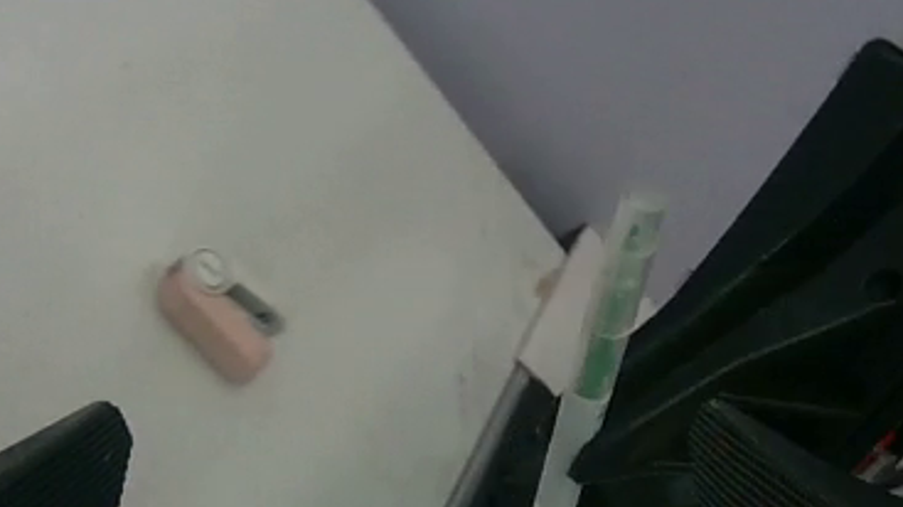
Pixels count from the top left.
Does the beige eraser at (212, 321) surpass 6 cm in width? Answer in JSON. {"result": false}
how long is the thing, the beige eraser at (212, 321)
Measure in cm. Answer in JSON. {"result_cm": 6}
